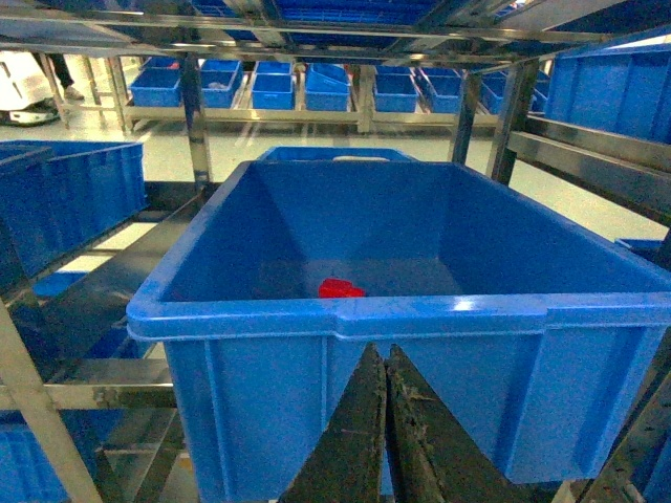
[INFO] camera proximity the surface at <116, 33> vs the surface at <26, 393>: surface at <26, 393>
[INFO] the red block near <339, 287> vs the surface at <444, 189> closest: red block near <339, 287>
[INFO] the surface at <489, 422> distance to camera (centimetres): 28.8
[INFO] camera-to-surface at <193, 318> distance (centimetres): 22.5
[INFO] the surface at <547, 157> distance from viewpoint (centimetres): 85.1
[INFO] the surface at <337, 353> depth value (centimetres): 24.6
